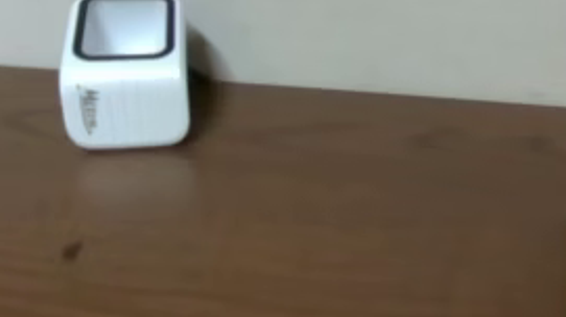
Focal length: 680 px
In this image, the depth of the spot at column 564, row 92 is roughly 585 mm.
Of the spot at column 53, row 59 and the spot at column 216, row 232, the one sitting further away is the spot at column 53, row 59.
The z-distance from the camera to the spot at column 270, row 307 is 366 mm.
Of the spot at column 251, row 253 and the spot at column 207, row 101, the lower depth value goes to the spot at column 251, row 253.
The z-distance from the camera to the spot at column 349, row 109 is 591 mm.
